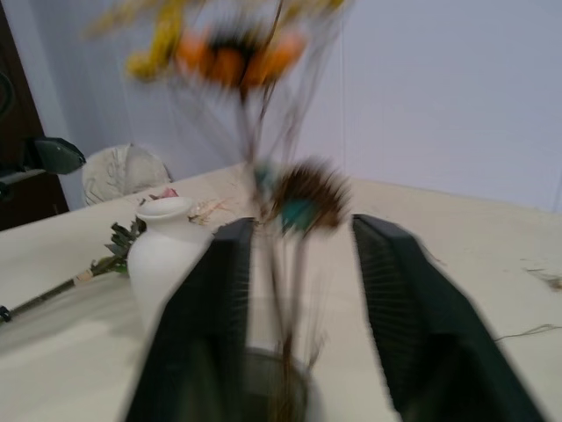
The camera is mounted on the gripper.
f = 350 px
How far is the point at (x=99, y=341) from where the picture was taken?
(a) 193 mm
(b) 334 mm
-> b
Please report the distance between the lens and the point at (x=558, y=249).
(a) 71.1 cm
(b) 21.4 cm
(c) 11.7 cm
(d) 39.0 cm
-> d
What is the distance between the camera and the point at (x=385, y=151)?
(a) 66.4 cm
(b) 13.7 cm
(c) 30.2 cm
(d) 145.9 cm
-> a
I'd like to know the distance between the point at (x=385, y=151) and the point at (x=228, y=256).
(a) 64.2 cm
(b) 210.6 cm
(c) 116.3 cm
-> a
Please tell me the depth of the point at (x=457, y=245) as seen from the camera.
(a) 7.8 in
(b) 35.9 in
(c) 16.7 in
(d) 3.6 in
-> c
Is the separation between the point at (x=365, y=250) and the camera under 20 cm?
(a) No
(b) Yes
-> b
